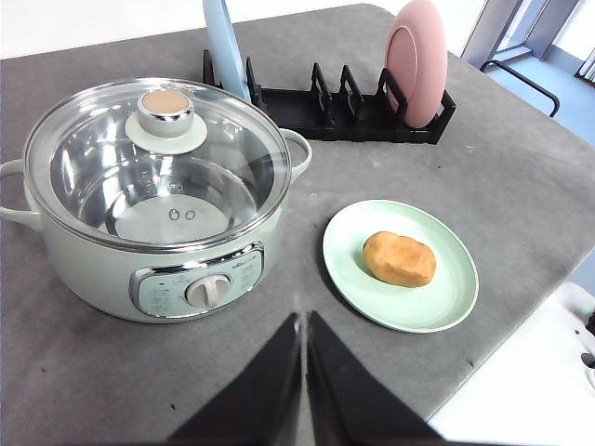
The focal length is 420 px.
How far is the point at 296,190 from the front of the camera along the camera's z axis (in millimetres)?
617

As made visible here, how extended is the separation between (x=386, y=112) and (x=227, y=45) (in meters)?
0.35

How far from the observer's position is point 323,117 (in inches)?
28.21

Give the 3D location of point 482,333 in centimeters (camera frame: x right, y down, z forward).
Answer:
(20.8, 13.4, 51.3)

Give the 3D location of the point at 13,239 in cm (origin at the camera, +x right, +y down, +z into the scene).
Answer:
(-33.2, 1.9, 47.5)

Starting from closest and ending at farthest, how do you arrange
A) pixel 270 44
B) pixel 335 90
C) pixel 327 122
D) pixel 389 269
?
pixel 389 269
pixel 327 122
pixel 335 90
pixel 270 44

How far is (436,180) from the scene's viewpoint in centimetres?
69.6

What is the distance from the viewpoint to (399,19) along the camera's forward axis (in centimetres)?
68.1

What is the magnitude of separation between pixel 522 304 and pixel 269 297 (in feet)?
1.09

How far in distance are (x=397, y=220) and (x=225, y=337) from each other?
297 millimetres

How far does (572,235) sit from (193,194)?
58.0cm

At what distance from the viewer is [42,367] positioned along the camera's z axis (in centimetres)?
39.2

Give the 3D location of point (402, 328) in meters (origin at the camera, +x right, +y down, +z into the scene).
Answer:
(0.104, 0.119, 0.474)

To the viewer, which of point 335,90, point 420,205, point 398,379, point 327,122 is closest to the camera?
point 398,379

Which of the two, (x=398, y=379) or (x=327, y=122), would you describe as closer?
(x=398, y=379)

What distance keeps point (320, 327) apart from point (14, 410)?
39.4cm

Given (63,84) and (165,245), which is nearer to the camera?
(165,245)

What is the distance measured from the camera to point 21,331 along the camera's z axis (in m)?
0.41

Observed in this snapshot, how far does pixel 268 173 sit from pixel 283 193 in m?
0.05

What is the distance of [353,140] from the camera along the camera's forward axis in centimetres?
72.5

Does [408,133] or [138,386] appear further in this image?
[408,133]

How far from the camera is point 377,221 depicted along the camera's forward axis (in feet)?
1.97

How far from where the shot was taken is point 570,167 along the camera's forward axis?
80.2cm
